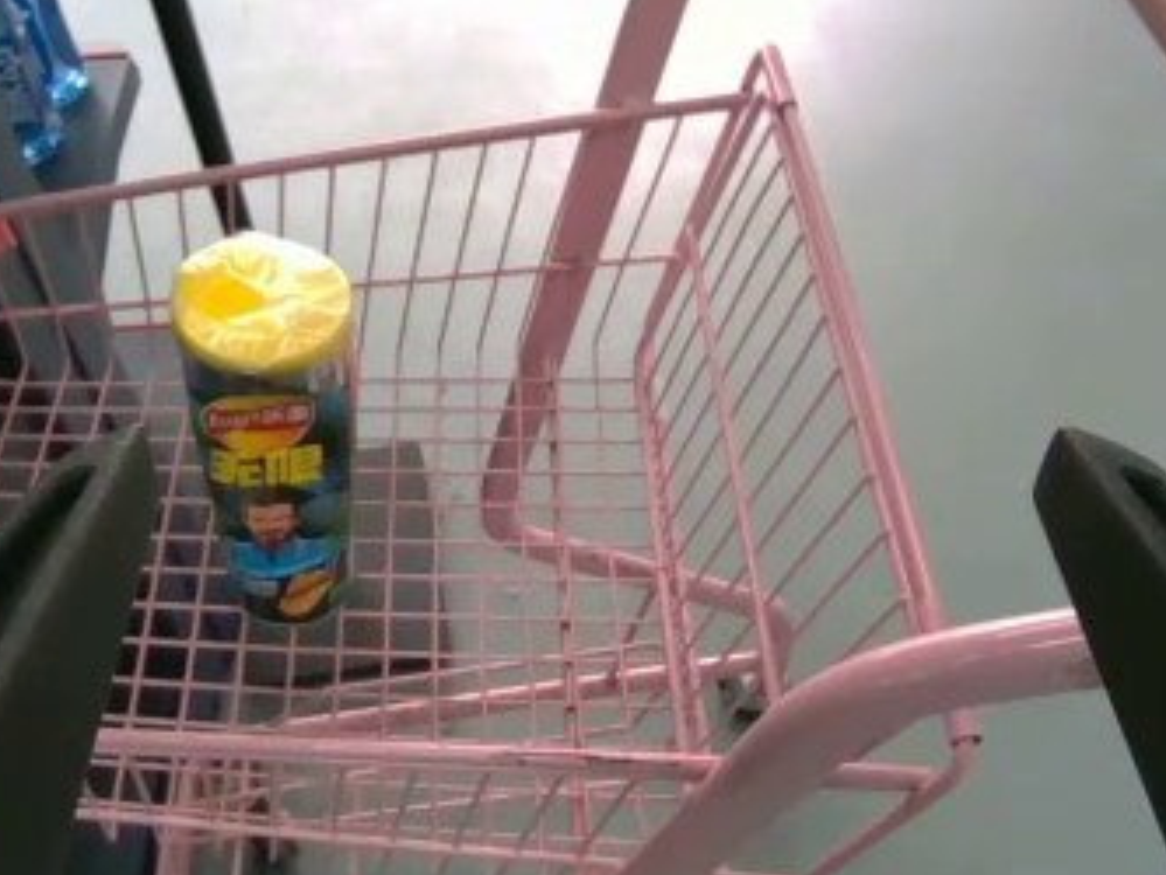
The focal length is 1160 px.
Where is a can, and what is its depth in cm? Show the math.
Position in the image: (264, 292)
Edge pixels: (193, 430), (351, 426)
Apparent size = √((351 - 193)² + (430 - 426)²) = 158 px
True size ≈ 6.2 cm
Distance from the camera = focal length × true size / apparent size = 1160 × 6.2 / 158 = 45.5 cm
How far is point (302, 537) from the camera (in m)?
0.516
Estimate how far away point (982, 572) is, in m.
1.303
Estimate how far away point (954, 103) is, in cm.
180.0
